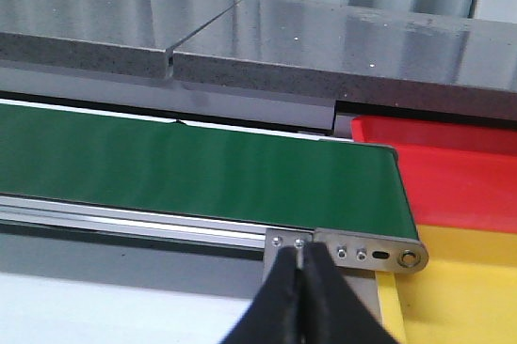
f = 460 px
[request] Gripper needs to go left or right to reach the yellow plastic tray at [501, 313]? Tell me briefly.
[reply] That's right.
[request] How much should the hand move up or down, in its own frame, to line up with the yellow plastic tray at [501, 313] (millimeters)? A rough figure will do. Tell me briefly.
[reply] Offset is 170 millimetres down.
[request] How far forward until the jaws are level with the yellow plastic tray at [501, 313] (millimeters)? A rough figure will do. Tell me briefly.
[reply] It's 198 millimetres.
